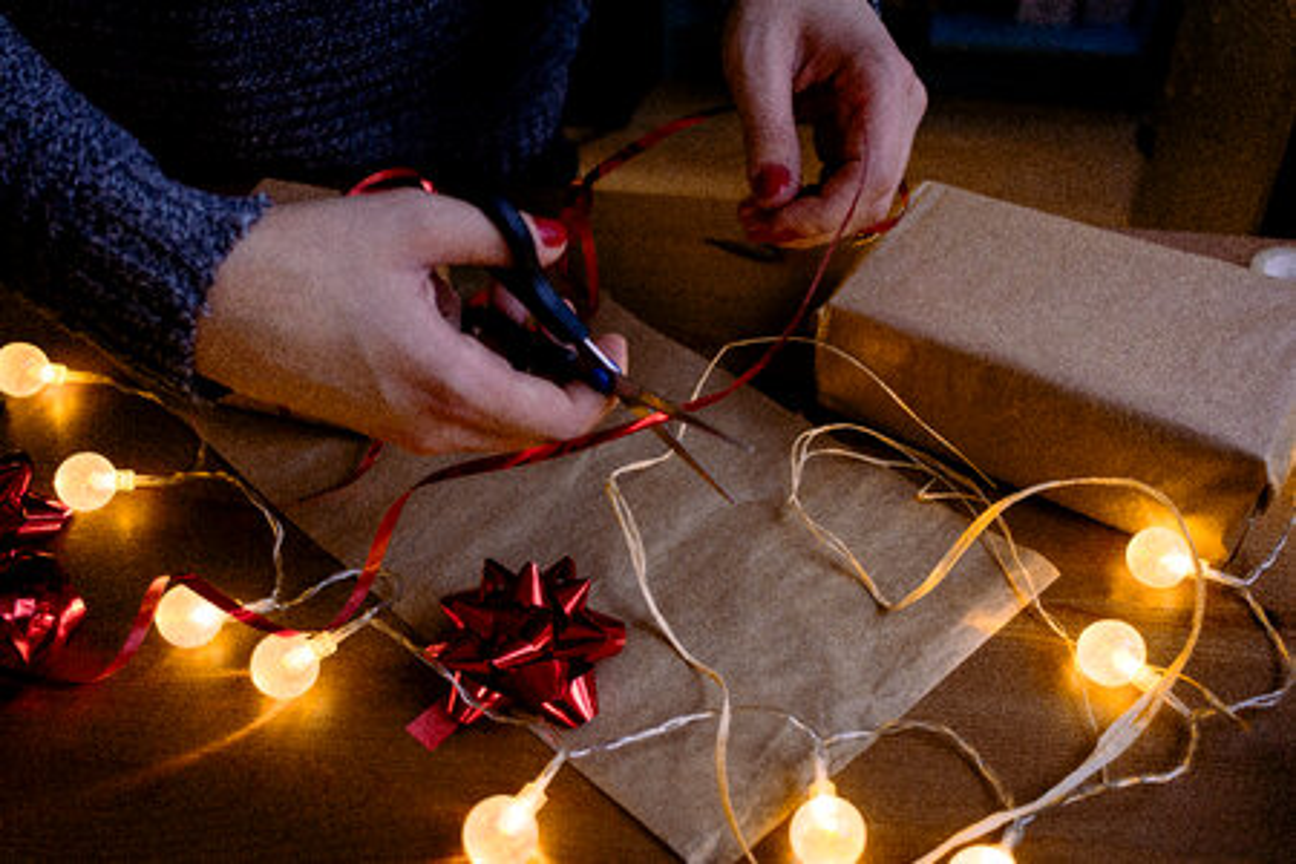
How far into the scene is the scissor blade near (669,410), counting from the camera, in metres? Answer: The depth is 0.564 metres.
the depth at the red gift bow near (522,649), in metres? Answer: Maybe 0.545 metres.
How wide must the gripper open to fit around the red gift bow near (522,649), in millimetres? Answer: About 65 millimetres across.
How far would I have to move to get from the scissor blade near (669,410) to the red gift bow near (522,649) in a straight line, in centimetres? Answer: Somewhere around 10.6 centimetres.
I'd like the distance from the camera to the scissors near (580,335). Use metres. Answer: Its depth is about 0.559 metres.
